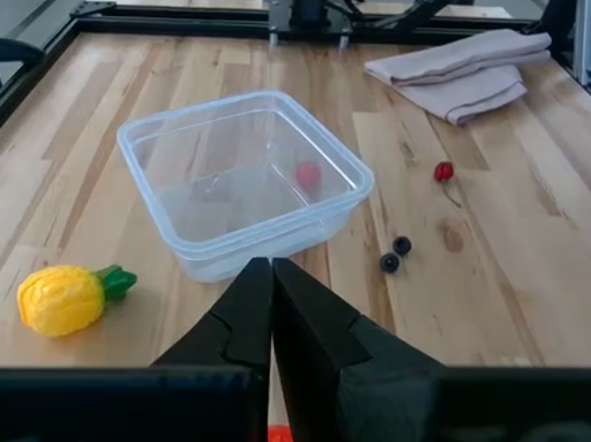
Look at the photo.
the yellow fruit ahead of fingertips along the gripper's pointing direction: 156 millimetres
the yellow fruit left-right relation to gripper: left
